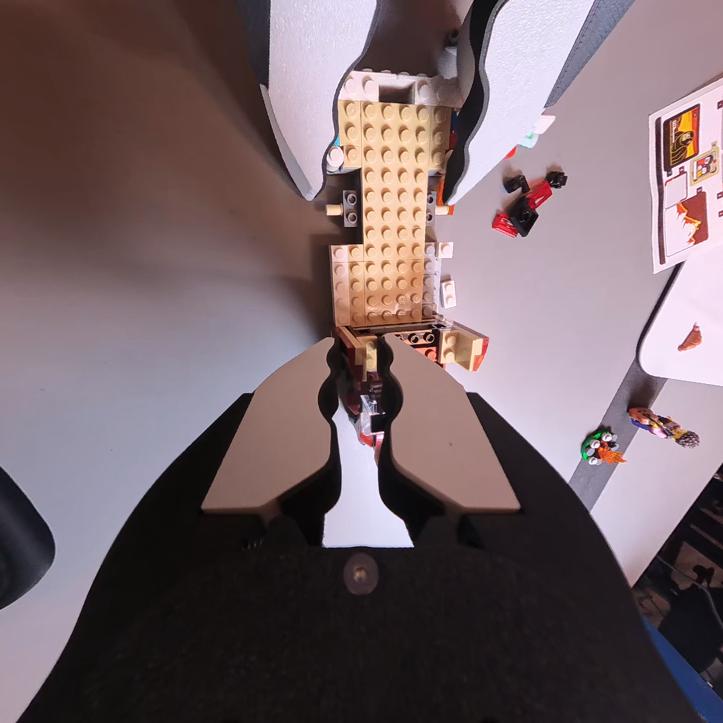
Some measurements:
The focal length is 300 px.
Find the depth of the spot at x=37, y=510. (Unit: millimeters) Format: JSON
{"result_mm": 179}
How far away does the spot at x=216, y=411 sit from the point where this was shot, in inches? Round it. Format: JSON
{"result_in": 7}
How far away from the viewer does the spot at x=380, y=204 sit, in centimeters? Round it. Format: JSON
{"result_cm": 14}
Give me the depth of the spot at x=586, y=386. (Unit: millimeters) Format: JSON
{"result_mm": 241}
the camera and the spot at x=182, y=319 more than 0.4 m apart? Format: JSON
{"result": false}
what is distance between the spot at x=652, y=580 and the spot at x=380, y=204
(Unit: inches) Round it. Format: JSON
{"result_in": 91}
